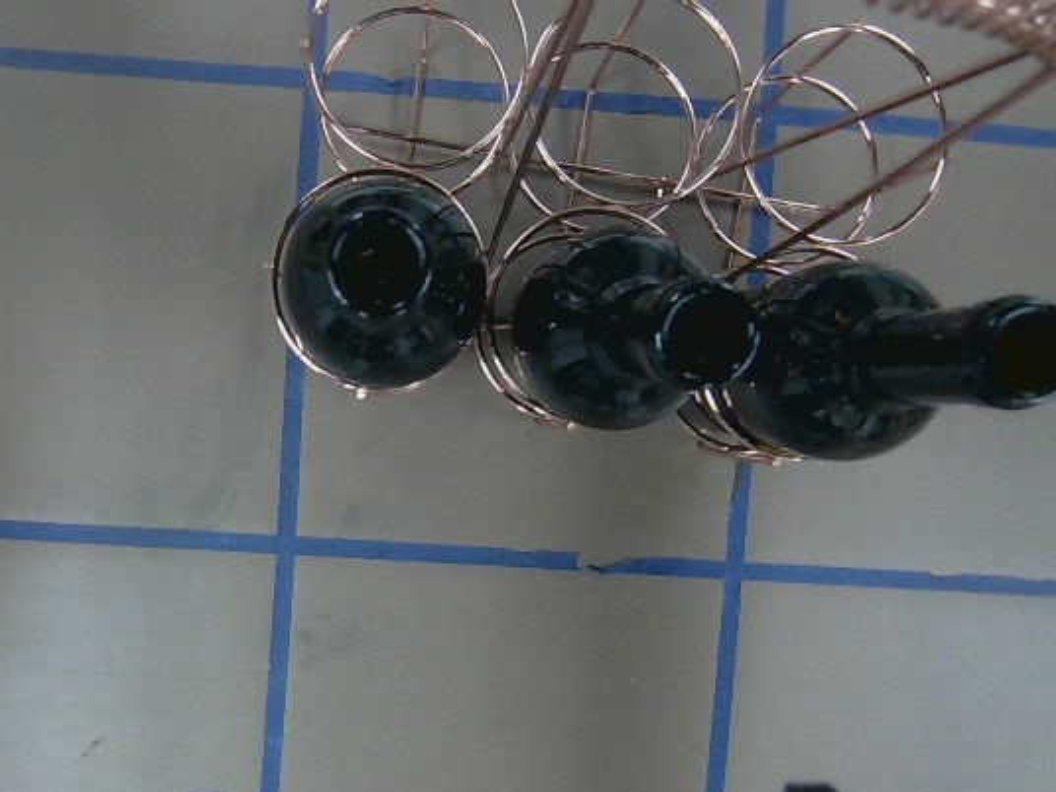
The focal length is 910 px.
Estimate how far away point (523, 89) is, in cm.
46.2
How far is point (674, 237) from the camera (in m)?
0.47
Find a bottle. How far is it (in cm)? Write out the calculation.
Pixel: (856, 365)
Edge pixels: (877, 454), (912, 280)
Apparent span = sqrt((912 - 877)**2 + (454 - 280)**2) = 177 px
True span ~ 6.0 cm
Distance from the camera = focal length * true span / apparent span = 910 * 6.0 / 177 = 30.8 cm
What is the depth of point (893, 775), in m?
0.49
